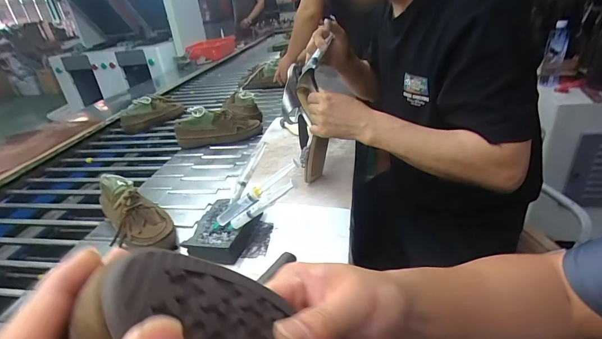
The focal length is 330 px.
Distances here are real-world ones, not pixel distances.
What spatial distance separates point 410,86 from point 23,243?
2.825 ft

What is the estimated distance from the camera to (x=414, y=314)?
26.0 centimetres

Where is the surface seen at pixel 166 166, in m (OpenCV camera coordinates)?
(-0.392, -0.009, 0.976)

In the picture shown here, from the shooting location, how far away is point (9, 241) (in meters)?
0.718

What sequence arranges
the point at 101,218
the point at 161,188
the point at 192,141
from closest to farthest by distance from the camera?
the point at 101,218, the point at 161,188, the point at 192,141

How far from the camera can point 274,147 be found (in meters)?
0.848

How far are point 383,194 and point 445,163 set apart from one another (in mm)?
259

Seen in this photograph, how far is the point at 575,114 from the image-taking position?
113.2 centimetres

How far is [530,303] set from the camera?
322 millimetres

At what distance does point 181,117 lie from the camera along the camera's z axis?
134.1 cm

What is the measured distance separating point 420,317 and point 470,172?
1.105 feet

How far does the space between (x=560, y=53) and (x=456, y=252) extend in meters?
0.997

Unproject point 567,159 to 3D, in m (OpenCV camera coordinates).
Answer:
(0.958, -0.035, 1.204)

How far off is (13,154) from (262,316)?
136.4 centimetres

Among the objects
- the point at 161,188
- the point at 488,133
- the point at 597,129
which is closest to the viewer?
the point at 488,133

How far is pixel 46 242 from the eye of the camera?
2.317 feet

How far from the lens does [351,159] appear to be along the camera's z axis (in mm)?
766

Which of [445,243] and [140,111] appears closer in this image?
[445,243]

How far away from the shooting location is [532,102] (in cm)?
50.6

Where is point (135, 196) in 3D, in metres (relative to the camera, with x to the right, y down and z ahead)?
(-0.326, 0.053, 0.660)

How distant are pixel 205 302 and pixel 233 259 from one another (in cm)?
35.3

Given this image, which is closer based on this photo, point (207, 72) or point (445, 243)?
point (445, 243)

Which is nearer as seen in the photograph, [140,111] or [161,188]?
[161,188]
